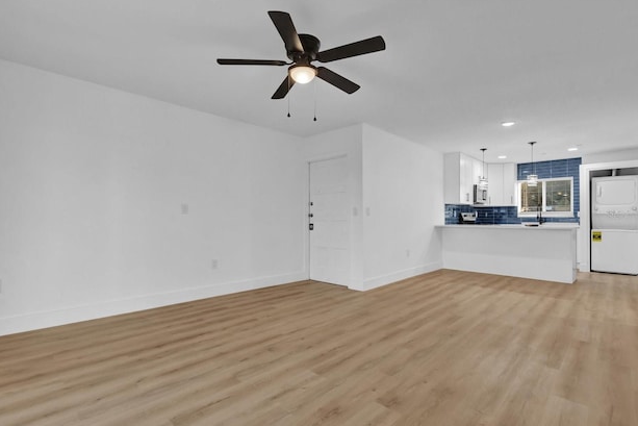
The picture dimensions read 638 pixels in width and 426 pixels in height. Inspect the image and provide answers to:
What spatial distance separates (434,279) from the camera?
18.8 ft

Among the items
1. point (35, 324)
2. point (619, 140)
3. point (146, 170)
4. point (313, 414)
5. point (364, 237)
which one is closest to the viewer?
point (313, 414)

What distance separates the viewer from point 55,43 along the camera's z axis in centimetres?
267

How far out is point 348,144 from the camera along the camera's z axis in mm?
5060

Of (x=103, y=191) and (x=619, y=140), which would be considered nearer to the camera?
(x=103, y=191)

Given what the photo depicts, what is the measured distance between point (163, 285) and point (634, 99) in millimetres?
6204

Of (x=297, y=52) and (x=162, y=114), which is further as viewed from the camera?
(x=162, y=114)

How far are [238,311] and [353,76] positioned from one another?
9.65 feet

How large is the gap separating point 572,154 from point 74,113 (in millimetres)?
9087

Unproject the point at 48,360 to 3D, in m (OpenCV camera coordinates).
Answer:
(-2.14, 1.17, 2.45)

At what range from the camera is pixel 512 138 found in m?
5.73

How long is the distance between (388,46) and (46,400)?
3.54 meters

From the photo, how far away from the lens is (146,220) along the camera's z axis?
3.83 metres

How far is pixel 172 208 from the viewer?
4.05 metres

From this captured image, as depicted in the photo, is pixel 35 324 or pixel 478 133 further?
pixel 478 133

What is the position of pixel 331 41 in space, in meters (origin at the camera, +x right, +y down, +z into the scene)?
(0.10, -1.41, 2.59)

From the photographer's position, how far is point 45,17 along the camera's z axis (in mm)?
2312

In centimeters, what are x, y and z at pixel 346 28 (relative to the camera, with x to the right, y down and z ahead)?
(21, -142, 244)

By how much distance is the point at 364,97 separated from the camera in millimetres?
3835

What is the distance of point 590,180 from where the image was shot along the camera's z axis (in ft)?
21.5

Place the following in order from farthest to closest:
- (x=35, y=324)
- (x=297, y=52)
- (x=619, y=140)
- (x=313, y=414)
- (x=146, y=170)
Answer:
(x=619, y=140), (x=146, y=170), (x=35, y=324), (x=297, y=52), (x=313, y=414)

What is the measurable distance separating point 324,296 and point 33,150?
12.2 ft

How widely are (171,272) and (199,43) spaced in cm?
274
